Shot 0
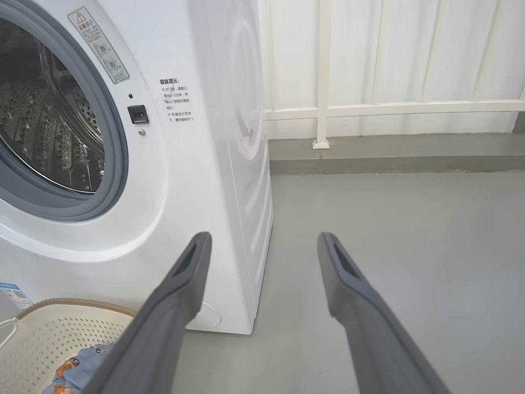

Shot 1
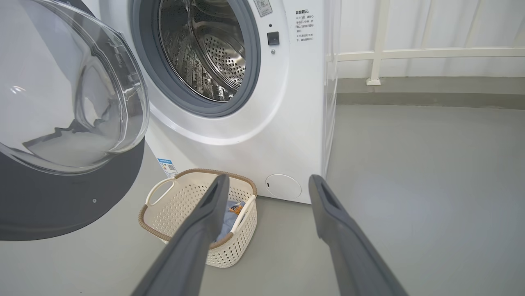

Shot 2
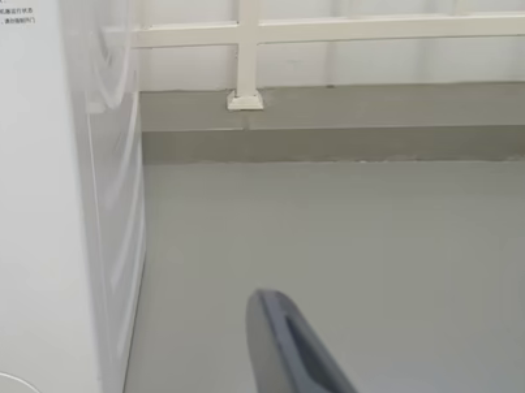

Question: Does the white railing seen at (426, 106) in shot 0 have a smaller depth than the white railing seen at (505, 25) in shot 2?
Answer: Yep.

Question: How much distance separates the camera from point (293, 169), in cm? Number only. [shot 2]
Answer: 124.2

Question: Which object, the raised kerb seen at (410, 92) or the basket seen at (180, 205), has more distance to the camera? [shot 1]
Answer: raised kerb

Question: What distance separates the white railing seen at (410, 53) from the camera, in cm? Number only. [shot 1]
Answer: 94.8

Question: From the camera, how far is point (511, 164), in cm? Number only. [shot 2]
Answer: 128.4

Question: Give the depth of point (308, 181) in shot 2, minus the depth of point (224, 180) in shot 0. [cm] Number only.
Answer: 85.3

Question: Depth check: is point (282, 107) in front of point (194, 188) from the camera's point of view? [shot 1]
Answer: Yep.

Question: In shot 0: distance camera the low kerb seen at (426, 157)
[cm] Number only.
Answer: 101.7

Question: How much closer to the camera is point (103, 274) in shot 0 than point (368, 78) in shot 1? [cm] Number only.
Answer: 62.7

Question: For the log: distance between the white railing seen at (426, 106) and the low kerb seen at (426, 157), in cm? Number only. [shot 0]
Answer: 18.6

